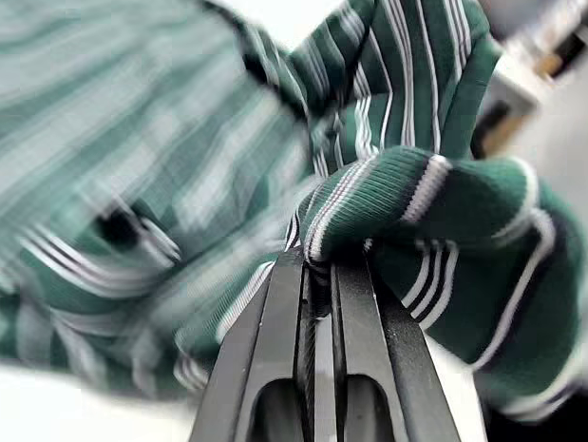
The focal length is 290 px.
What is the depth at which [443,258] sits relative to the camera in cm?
7.6

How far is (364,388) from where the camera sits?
51 mm

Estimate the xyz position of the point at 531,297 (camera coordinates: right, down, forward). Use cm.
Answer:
(6.0, 1.9, 7.0)

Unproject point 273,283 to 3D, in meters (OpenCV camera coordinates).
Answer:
(-0.005, 0.016, 0.070)

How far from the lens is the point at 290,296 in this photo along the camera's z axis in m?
0.07

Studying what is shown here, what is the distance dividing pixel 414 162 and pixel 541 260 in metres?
0.04

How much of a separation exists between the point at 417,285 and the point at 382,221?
2.7 centimetres

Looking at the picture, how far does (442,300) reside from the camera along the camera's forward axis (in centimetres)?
8.1

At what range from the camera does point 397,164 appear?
0.07m

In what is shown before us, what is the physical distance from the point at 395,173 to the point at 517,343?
0.192ft

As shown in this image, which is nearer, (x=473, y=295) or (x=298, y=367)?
(x=298, y=367)

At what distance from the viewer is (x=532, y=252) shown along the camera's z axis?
0.218ft

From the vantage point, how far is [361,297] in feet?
0.21

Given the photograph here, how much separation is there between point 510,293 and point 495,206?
26 millimetres

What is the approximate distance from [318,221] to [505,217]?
0.04m

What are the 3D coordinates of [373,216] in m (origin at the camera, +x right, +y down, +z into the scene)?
(0.019, -0.001, 0.069)

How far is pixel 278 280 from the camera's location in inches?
2.78

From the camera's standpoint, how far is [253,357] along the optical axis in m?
0.06

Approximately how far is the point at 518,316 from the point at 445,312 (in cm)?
1.7

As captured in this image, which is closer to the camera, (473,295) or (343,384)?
(343,384)

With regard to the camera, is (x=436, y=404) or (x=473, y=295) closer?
(x=436, y=404)
